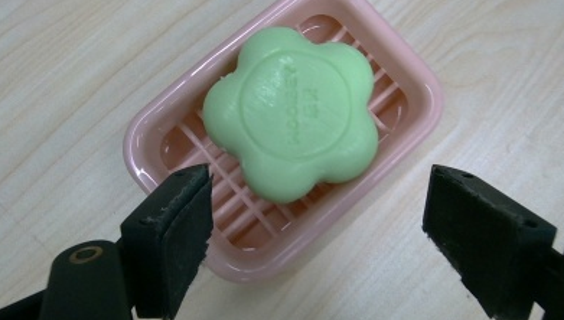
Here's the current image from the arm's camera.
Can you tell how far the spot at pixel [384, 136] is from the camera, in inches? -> 5.7 in
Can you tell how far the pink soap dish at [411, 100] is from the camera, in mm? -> 137 mm
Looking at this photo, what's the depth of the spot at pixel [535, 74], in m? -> 0.167 m
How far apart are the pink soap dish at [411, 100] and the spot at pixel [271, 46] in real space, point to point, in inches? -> 2.7 in
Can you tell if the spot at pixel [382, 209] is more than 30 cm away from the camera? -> Nope
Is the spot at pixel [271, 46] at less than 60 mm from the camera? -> Nope
